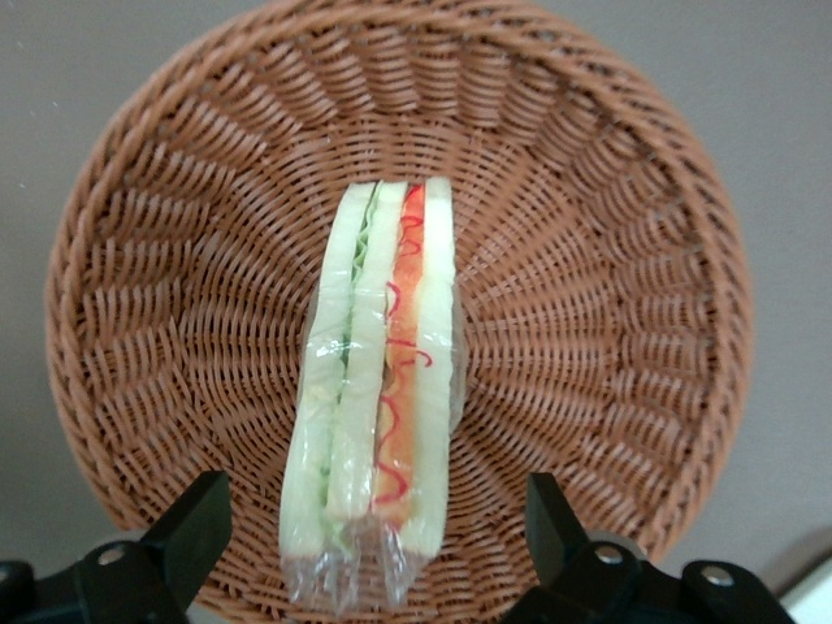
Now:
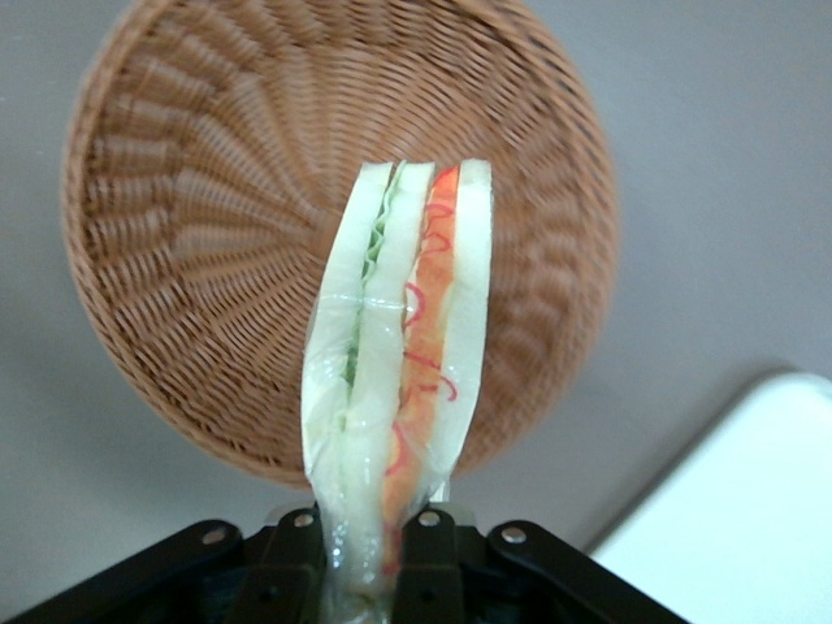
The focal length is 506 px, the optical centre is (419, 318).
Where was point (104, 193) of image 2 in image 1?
[110, 257]
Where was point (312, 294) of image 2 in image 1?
hidden
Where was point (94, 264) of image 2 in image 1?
[79, 346]
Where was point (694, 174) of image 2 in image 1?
[798, 317]
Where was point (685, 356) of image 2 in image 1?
[762, 513]
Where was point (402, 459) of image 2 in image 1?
moved
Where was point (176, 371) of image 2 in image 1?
[162, 485]
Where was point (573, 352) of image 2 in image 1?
[676, 522]
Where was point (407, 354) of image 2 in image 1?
moved
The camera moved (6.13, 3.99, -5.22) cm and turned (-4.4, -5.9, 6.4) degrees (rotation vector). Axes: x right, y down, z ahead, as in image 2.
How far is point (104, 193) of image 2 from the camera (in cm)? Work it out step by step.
In image 1: (110, 257)
Lens distortion: small
With the camera's turn undone = (110, 257) rotated by (4.4, 5.9, -6.4) degrees = (168, 252)
Parallax in x = 168 - 104 = 64 px
Pixels from centre = 168 - 419 = -251 px
Depth = (focal length * move right - pixels from centre * move ahead) / parallax = (506 * 6.13 - (-251) * (-5.22)) / 64 = (3101.78 - 1310.22) / 64 = 1791.56 / 64 = 28.0 cm
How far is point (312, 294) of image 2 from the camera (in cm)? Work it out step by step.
In image 1: hidden, so can't triangulate
Estimated depth ≈ 31.6 cm
